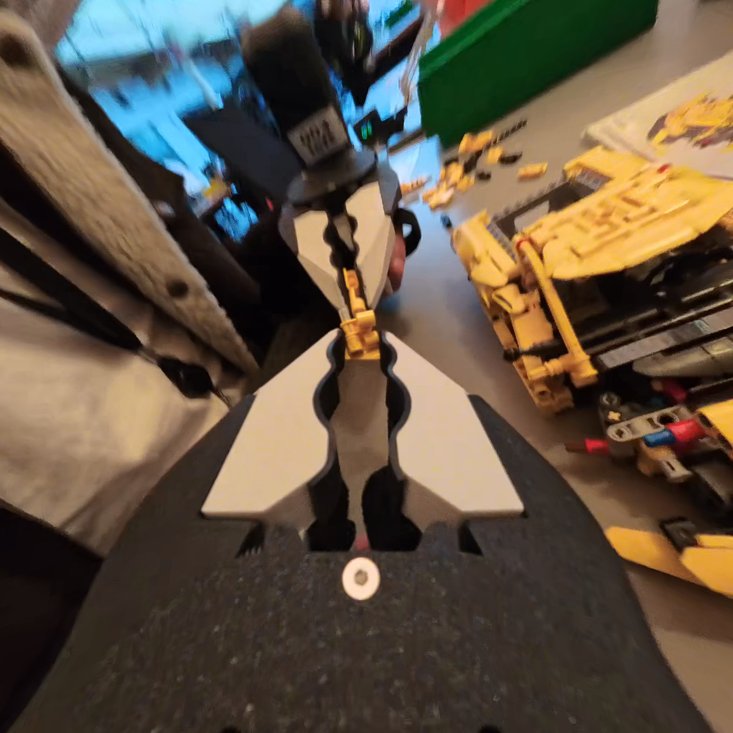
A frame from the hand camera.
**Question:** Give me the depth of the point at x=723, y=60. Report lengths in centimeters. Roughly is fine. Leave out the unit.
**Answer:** 27

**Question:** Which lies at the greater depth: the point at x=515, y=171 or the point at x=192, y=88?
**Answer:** point at x=192, y=88

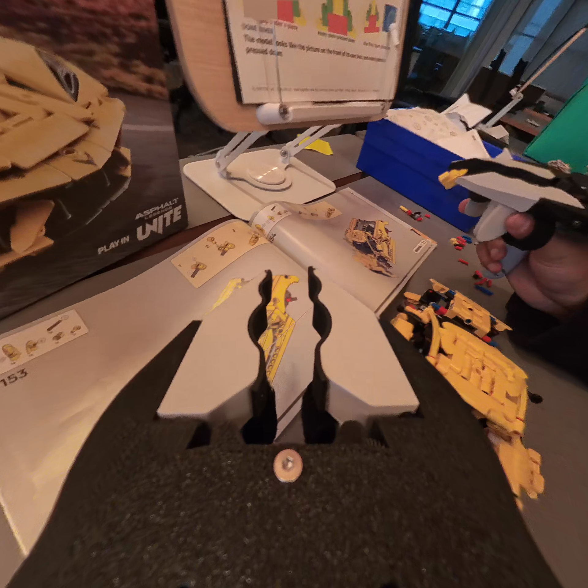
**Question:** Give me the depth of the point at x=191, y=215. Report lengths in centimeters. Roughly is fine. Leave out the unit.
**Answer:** 32

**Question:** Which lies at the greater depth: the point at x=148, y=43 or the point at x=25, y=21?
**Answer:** point at x=148, y=43

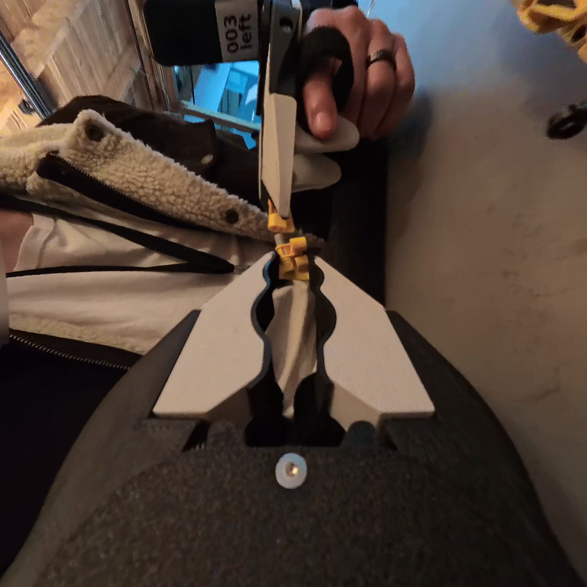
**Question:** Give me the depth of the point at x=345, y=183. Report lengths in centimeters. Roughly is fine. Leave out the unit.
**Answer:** 30

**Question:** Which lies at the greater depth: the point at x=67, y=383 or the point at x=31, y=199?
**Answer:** point at x=31, y=199

